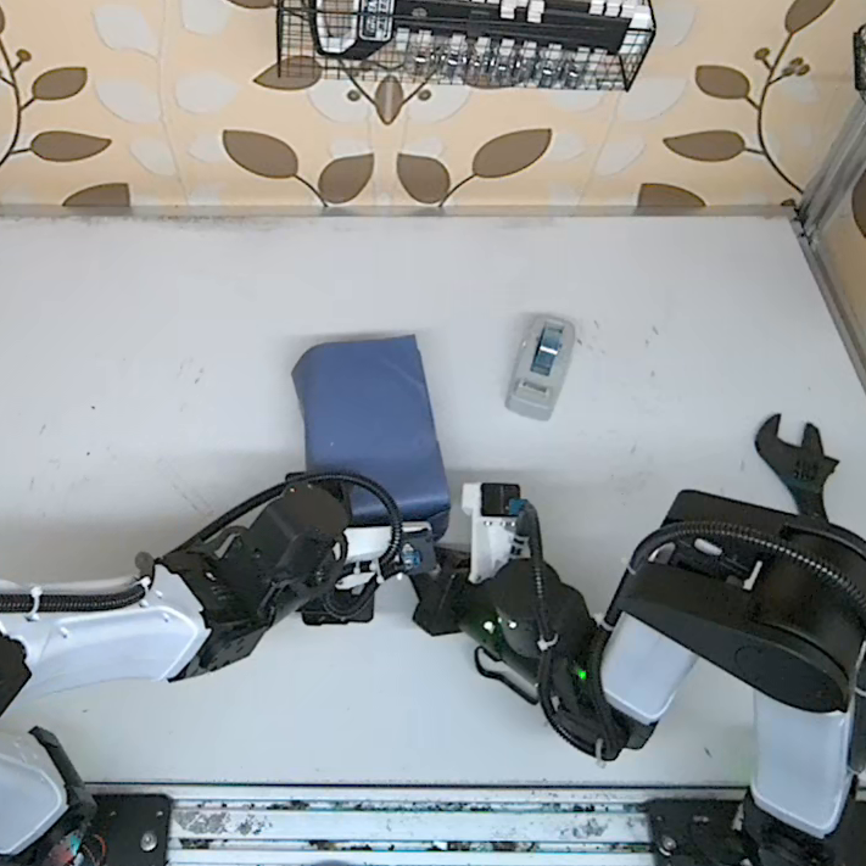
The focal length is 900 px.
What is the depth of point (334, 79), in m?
1.126
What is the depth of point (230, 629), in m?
0.630
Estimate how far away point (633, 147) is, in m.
1.183
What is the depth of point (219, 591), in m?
0.659
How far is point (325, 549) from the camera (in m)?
0.687
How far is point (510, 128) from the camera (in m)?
1.166
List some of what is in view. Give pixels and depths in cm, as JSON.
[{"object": "black socket set holder", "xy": [361, 9], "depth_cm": 85.8}, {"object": "black adjustable wrench", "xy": [803, 469], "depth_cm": 96.7}]
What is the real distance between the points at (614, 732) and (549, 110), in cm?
72.7
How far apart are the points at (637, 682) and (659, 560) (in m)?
0.129
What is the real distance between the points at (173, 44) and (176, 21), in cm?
2.7
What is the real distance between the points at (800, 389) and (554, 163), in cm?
41.1
